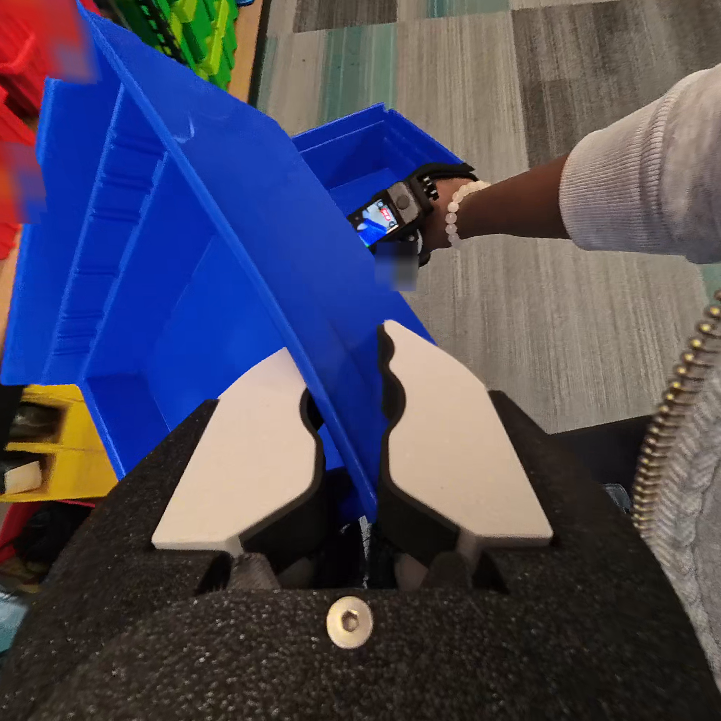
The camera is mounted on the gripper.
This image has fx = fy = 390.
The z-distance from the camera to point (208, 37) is 133 cm.
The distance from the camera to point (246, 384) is 10 cm.
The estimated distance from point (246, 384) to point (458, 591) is 7 cm.
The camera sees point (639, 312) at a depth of 116 cm.
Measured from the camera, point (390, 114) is 62 cm away.
